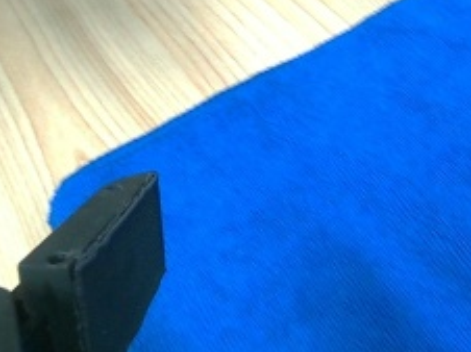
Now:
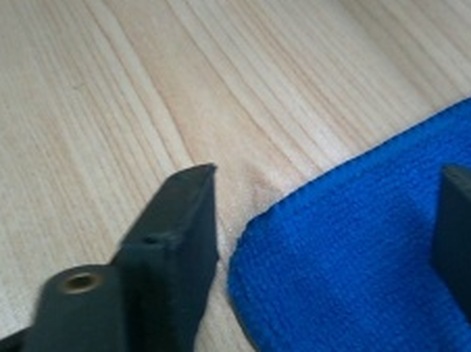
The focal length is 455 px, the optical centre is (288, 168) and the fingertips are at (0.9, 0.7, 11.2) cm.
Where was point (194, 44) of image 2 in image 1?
[53, 76]
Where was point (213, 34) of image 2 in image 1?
[66, 68]
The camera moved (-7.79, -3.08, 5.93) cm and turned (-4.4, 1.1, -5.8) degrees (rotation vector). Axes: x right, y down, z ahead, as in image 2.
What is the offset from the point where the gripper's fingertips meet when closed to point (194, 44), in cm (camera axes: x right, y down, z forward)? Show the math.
In image 1: (53, 76)
Lens distortion: small
With the camera's turn undone = (53, 76) rotated by (4.4, -1.1, 5.8) degrees = (49, 13)
Parallax in x = 49 - 194 = -145 px
Pixels from centre = 49 - 288 = -239 px
Depth = (focal length × move right - pixels from centre × move ahead) / parallax = (455 × (-7.79) - (-239) × 5.93) / (-145) = (-3544.45 - (-1417.27)) / (-145) = -2127.18 / (-145) = 14.7 cm
Right of the camera = (x - centre x) × depth / focal length = (194 - 288) × 14.7 / 455 = -3.0 cm
Down from the camera = (y - centre y) × depth / focal length = (44 - 168) × 14.7 / 455 = -4.0 cm
From the fingertips = (right, down, depth) - fingertips = (-3.0, -4.0, 14.7) - (0.9, 0.7, 11.2) = (-3.9, -4.7, 3.5) cm
Between the fingers? no
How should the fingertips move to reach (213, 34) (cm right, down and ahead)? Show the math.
In image 1: (66, 68)
Lens distortion: small
With the camera's turn undone = (66, 68) rotated by (4.4, -1.1, 5.8) degrees = (63, 6)
Parallax in x = 63 - 213 = -150 px
Pixels from centre = 63 - 288 = -225 px
Depth = (focal length × move right - pixels from centre × move ahead) / parallax = (455 × (-7.79) - (-225) × 5.93) / (-150) = (-3544.45 - (-1334.25)) / (-150) = -2210.2 / (-150) = 14.7 cm
Right of the camera = (x - centre x) × depth / focal length = (213 - 288) × 14.7 / 455 = -2.4 cm
Down from the camera = (y - centre y) × depth / focal length = (34 - 168) × 14.7 / 455 = -4.3 cm
From the fingertips = (right, down, depth) - fingertips = (-2.4, -4.3, 14.7) - (0.9, 0.7, 11.2) = (-3.3, -5.0, 3.5) cm
Between the fingers? no
